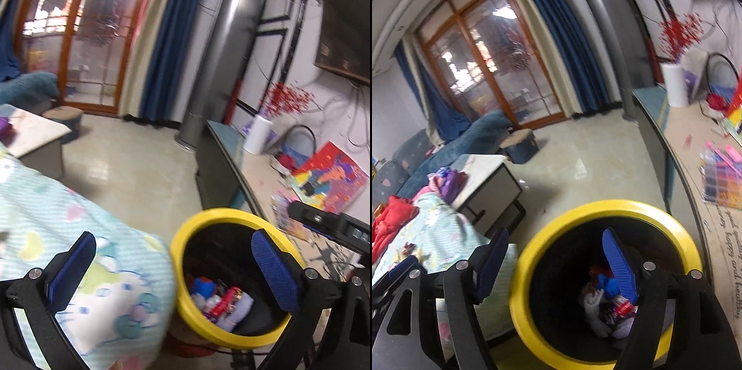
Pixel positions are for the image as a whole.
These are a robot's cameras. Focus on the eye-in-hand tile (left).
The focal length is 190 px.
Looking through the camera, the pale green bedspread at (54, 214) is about 189mm away.
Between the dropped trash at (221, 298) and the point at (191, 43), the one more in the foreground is the dropped trash at (221, 298).
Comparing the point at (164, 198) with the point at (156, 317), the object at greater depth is the point at (164, 198).
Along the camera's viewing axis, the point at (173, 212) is 1079mm out.
